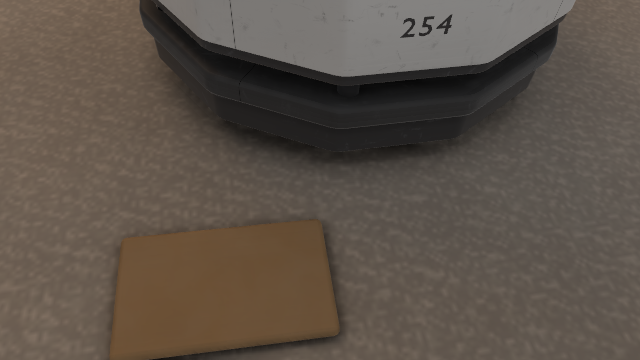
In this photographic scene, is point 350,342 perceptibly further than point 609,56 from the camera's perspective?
No

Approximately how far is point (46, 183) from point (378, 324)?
400mm

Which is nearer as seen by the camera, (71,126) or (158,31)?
(158,31)

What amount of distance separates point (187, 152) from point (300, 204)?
0.156 m

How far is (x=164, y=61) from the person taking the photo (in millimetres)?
663

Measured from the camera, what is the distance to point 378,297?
515 millimetres

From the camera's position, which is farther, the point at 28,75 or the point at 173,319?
the point at 28,75

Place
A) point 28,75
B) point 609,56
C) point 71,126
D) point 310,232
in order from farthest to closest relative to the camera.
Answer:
point 609,56 > point 28,75 > point 71,126 > point 310,232

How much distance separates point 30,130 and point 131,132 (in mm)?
122

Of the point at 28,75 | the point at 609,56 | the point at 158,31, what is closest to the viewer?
the point at 158,31

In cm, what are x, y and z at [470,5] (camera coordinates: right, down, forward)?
(13.1, -15.2, 44.9)

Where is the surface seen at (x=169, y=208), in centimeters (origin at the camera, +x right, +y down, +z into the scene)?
(-16.7, 3.2, 57.0)

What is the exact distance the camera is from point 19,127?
0.634m

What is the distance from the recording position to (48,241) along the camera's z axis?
53.9cm

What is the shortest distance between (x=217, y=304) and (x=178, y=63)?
30.1 centimetres

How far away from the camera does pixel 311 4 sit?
0.438 meters

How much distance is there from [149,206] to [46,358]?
0.585 ft

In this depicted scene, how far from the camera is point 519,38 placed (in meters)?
0.520

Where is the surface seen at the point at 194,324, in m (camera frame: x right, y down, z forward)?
(-0.116, 0.134, 0.477)

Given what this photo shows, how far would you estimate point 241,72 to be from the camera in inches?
21.67

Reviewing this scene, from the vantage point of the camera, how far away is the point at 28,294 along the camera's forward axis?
1.647 feet

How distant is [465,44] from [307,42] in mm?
148

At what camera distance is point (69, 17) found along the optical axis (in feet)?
2.534
